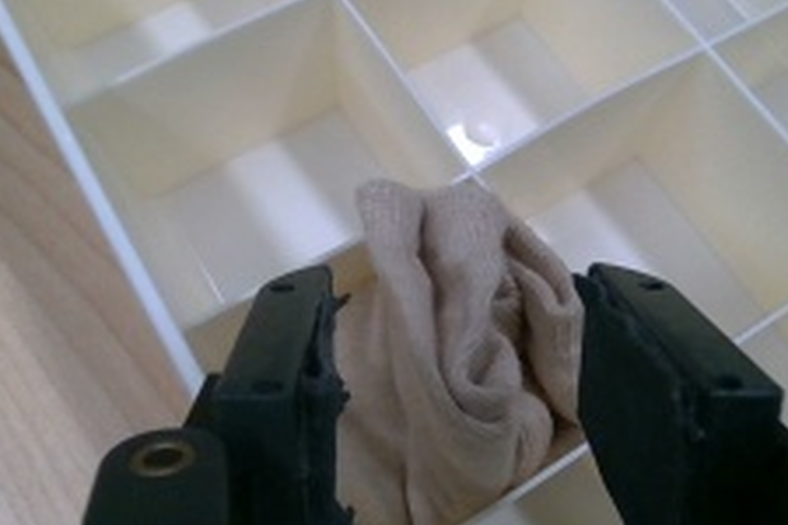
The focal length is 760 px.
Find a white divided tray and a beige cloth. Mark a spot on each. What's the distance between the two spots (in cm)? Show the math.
White divided tray: at (768, 64), depth ≈ 20.8 cm
Beige cloth: at (460, 330), depth ≈ 11.6 cm
Offset in the image plane ≈ 11.4 cm
Depth offset = 20.8 − 11.6 = 9.2 cm
Distance = √(offset in the image plane² + depth offset²) = √(11.4² + 9.2²) = 14.6 cm
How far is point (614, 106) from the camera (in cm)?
17.2
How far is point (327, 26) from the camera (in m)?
0.184
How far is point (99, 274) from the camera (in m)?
0.199
